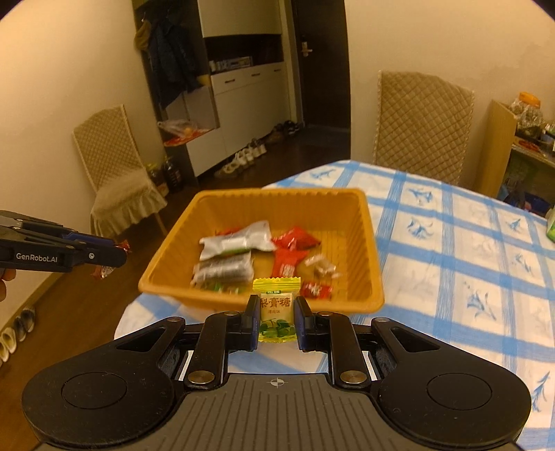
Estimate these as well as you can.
From the viewpoint of this photo, pixel [332, 38] is 2.21 m away.
From the viewpoint of this photo, pixel [413, 272] is 0.32 m away.
From the viewpoint of this photo, pixel [436, 123] is 0.86 m away.
From the viewpoint of this photo, pixel [290, 90] is 2.76 m away.
From the viewpoint of this photo, pixel [377, 298] is 0.23 m away.
From the viewpoint of this photo, pixel [149, 243] is 1.65 m away.
